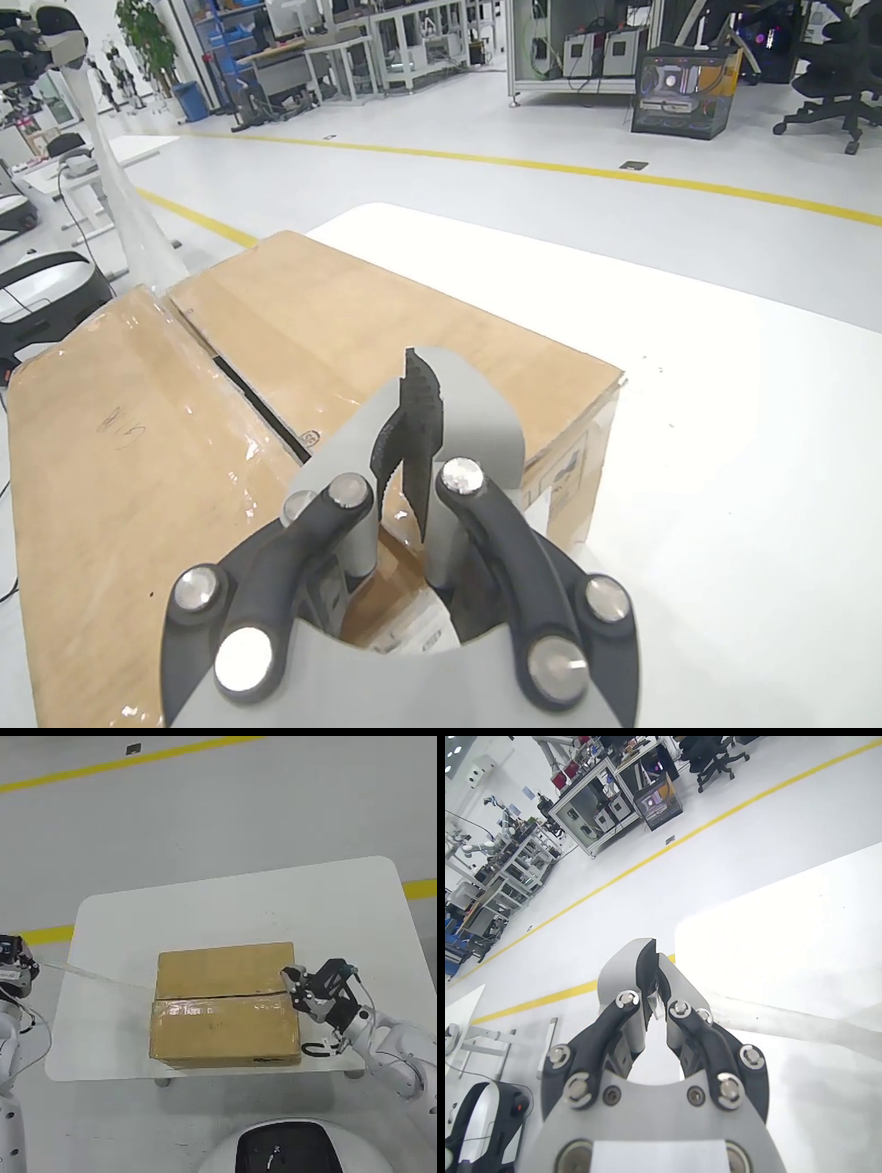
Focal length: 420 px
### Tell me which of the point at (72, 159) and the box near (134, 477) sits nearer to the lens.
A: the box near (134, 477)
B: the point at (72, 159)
A

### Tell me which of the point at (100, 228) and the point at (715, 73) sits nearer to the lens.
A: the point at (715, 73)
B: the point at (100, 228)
A

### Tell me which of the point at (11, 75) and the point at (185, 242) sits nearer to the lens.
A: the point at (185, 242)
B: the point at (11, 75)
B

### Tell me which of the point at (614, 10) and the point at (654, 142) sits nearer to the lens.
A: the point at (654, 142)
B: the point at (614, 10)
A

